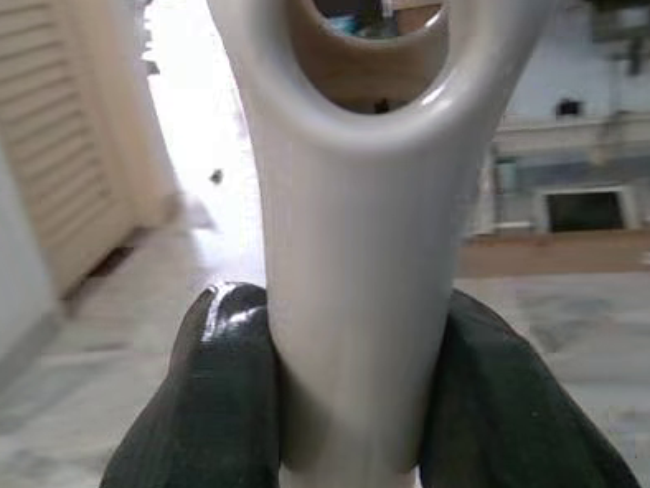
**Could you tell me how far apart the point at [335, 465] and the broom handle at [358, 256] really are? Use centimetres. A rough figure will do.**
3 cm

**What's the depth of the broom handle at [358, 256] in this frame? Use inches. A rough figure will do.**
3 in

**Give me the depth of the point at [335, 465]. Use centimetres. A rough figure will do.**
9 cm

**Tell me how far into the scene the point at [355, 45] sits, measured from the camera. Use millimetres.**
67 mm

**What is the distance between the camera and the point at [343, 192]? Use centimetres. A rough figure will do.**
6 cm

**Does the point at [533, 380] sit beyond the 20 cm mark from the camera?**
no

